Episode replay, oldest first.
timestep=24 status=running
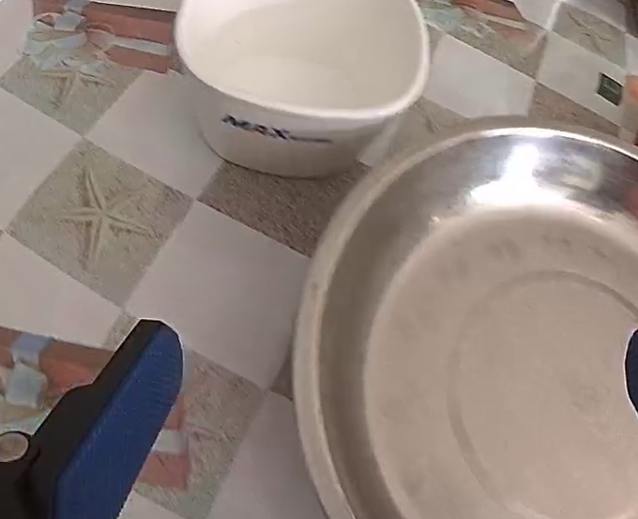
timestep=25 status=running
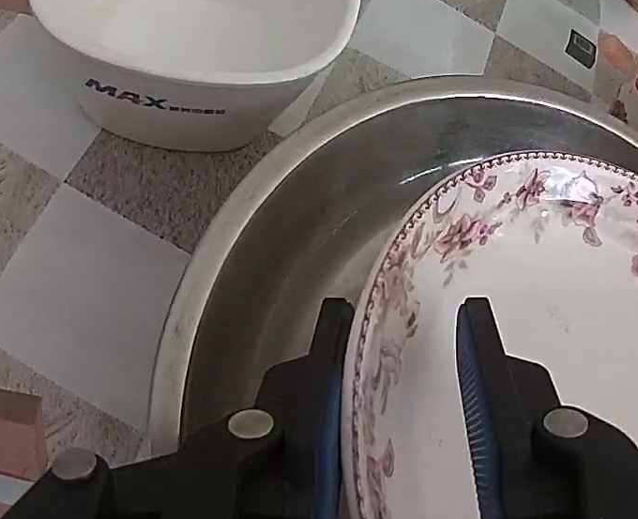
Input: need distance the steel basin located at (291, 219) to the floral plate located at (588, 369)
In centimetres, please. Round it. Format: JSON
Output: {"estimate_cm": 10}
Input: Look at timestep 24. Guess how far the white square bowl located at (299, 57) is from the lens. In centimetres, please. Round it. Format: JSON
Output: {"estimate_cm": 30}
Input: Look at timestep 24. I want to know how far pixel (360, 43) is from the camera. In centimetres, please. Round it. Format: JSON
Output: {"estimate_cm": 28}
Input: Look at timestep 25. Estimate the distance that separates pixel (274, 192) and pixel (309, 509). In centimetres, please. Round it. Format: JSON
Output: {"estimate_cm": 9}
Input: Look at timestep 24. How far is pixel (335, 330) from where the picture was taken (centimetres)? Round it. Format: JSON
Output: {"estimate_cm": 18}
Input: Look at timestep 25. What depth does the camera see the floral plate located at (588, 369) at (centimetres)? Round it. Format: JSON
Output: {"estimate_cm": 16}
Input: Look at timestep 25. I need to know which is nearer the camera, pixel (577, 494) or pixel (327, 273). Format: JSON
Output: {"estimate": "pixel (577, 494)"}
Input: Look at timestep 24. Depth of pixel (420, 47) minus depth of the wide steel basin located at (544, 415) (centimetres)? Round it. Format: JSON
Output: {"estimate_cm": 3}
